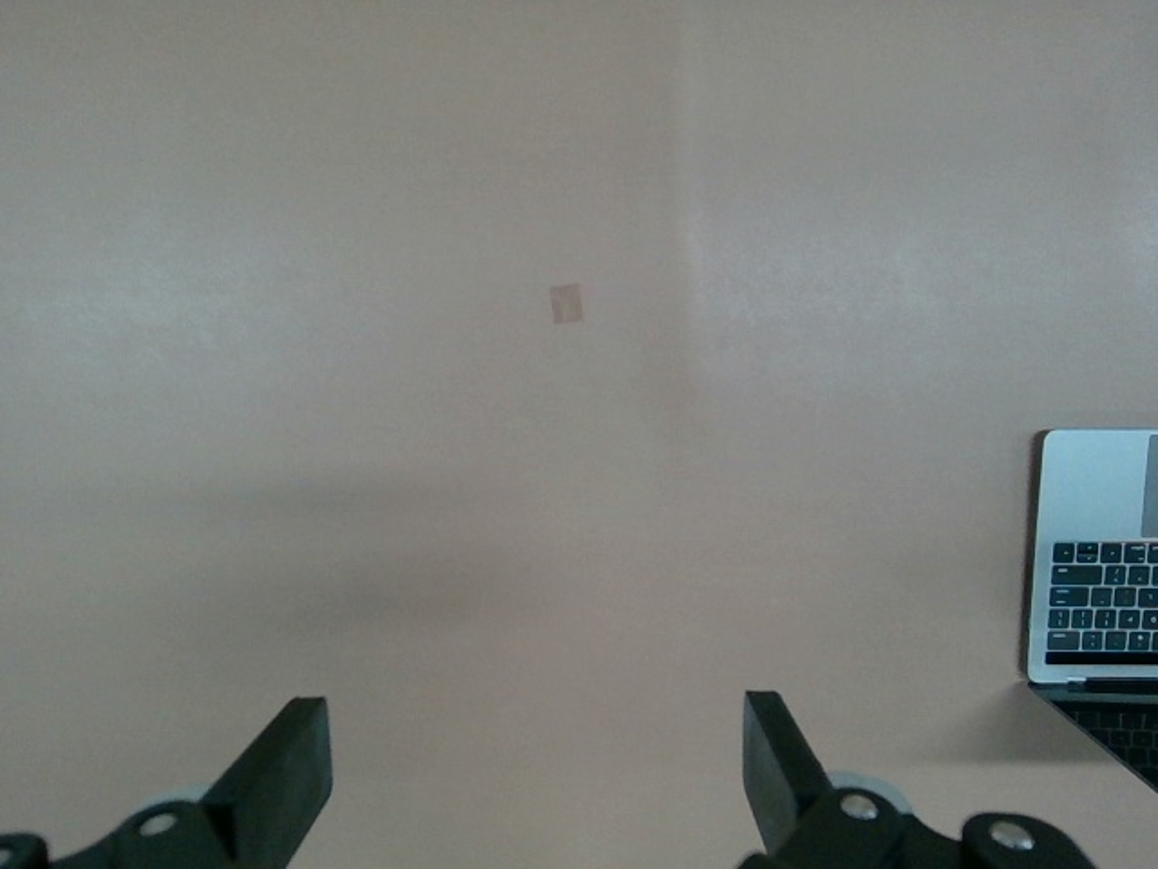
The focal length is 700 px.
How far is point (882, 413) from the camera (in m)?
0.556
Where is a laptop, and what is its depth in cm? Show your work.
Pixel: (1091, 601)
Edge pixels: (1091, 429), (1091, 735)
Span in the image = 735 - 429 = 306 px
Real span ≈ 23.1 cm
Depth = focal length · real span / span in the image = 700 · 23.1 / 306 = 52.8 cm
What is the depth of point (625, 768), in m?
0.588
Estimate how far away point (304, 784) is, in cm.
13.6
